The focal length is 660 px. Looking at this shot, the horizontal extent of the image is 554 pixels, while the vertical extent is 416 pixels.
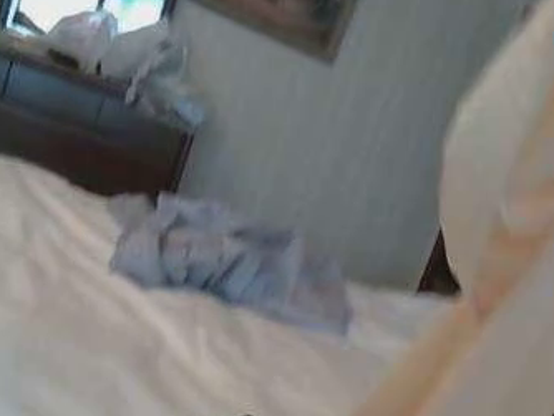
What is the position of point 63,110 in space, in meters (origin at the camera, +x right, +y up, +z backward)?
(-0.857, 0.390, -2.865)

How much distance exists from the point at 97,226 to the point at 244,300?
35.0 cm

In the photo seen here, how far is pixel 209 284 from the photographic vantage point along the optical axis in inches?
40.62

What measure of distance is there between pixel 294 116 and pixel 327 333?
2596mm

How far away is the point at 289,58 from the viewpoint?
3498 millimetres

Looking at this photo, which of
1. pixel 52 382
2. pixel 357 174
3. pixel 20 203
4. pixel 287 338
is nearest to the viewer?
pixel 52 382

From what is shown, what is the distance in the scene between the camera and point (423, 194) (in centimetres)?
376.5

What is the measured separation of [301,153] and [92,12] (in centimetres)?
119.6

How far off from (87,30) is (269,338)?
2.415 metres

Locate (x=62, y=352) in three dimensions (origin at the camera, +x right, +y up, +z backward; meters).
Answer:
(-0.192, -0.131, -0.608)

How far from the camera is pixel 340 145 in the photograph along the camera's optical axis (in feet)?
11.887

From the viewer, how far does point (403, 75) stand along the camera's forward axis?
3638 millimetres

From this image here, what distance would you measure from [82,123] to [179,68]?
47.6cm

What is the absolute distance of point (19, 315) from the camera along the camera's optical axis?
66.3 centimetres

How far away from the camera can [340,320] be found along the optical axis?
3.700 feet

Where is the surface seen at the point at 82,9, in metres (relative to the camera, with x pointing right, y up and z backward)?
(-0.837, 0.860, -3.101)

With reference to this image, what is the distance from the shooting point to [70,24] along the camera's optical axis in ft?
9.823

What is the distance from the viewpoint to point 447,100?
3702 mm

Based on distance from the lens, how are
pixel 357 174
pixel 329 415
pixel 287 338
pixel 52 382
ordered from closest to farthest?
pixel 52 382 → pixel 329 415 → pixel 287 338 → pixel 357 174

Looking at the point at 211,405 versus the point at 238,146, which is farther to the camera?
the point at 238,146

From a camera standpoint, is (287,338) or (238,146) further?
(238,146)

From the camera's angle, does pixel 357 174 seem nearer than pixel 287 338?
No

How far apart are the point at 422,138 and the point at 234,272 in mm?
2859
